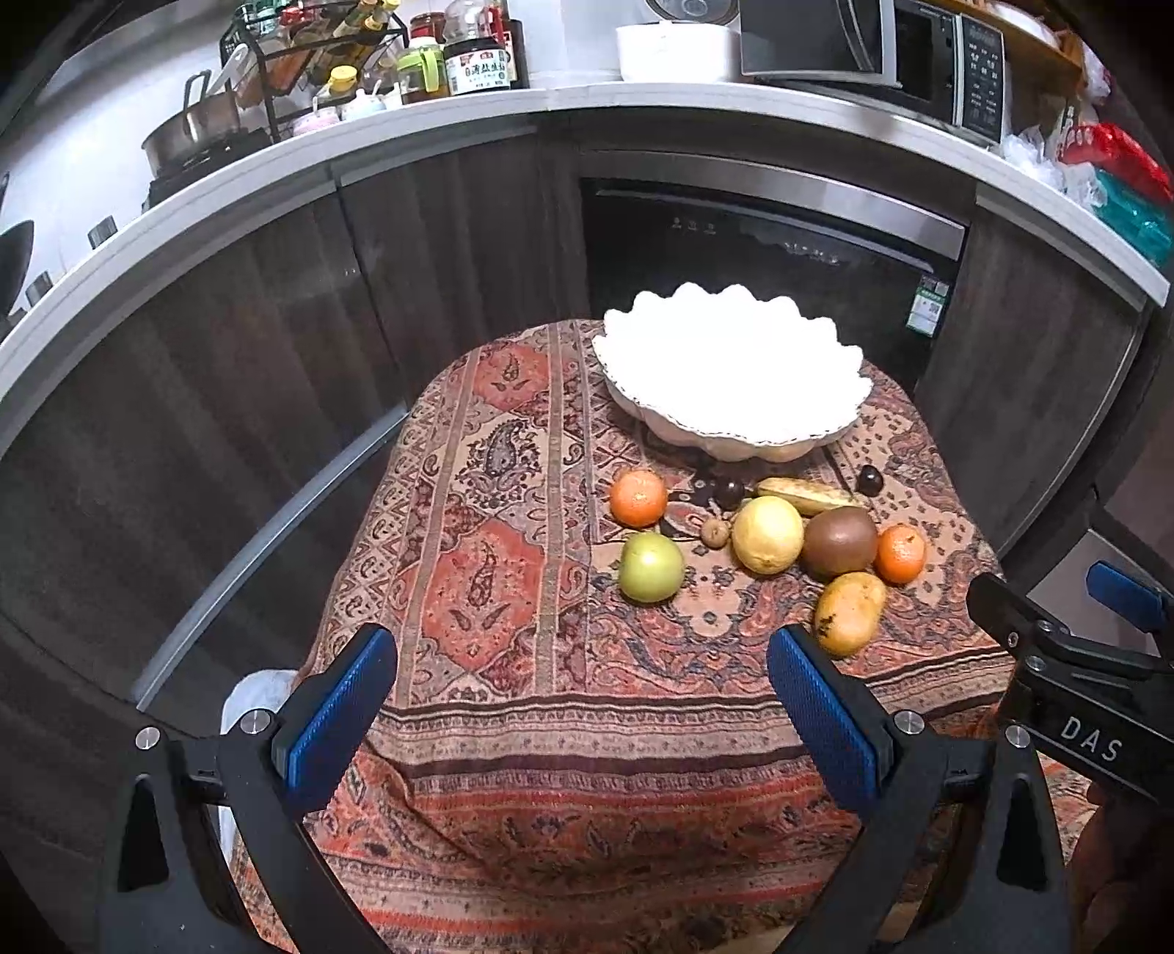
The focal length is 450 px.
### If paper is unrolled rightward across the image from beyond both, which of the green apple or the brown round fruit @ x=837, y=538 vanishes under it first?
the green apple

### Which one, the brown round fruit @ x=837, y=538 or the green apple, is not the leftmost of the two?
the brown round fruit

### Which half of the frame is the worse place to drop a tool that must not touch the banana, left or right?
right

